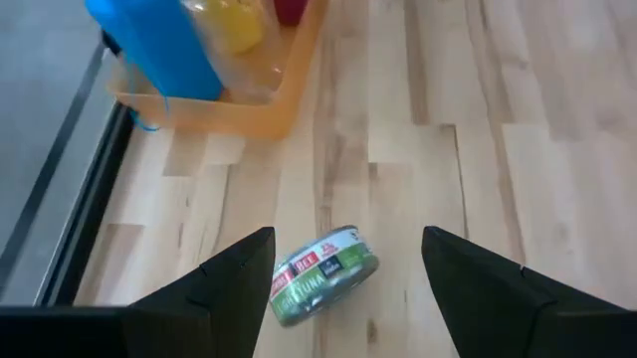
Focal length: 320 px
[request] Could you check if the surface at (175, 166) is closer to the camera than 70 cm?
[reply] yes
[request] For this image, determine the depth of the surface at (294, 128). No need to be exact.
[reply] ~35 cm
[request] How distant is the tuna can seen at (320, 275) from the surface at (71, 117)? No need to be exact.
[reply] ~190 cm
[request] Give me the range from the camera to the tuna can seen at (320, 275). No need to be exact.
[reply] ~20 cm
